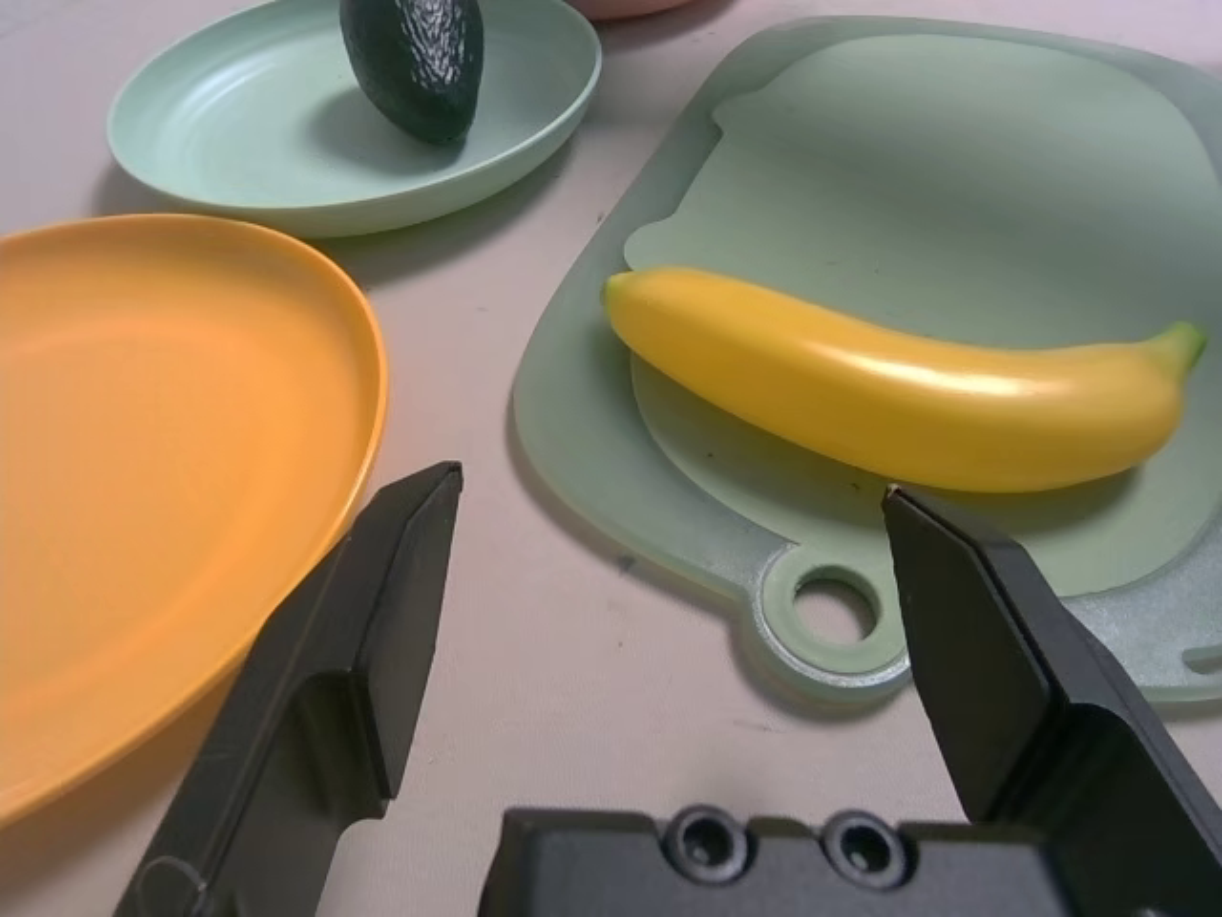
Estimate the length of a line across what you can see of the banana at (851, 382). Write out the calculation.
Physical size ≈ 12.9 cm
Edge pixels: (642, 359), (1179, 419)
Size in pixels = √((1179 - 642)² + (419 - 359)²) = 540 px
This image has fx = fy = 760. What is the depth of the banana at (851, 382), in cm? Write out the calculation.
Distance from the camera = focal length × physical size / size in pixels = 760 × 12.9 / 540 = 18.2 cm
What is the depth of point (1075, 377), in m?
0.173
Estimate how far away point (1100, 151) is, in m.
0.281
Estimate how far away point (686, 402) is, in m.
0.208
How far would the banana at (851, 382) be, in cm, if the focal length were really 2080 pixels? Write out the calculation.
Distance from the camera = focal length × physical size / size in pixels = 2080 × 12.9 / 540 = 49.7 cm
